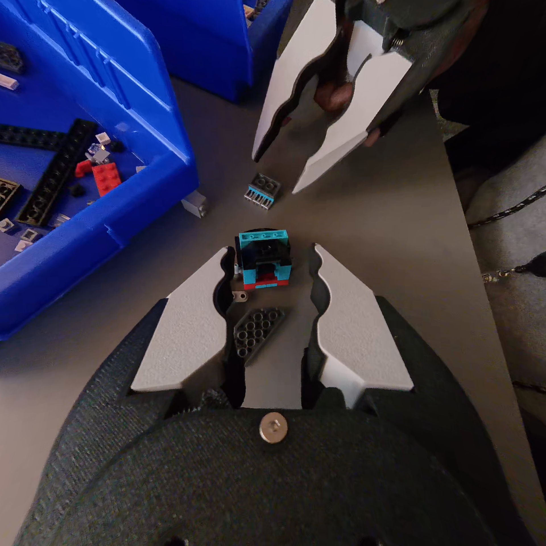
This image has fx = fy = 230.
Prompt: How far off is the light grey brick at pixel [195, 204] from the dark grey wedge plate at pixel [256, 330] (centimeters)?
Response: 10.4

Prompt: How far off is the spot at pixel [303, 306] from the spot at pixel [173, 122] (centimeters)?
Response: 14.1

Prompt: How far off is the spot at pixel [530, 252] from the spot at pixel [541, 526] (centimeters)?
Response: 19.4

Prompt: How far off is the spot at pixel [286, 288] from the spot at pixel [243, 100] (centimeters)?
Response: 19.3

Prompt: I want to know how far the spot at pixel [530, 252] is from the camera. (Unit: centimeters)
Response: 19.1

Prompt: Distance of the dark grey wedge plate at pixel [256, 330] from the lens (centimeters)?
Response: 16.1

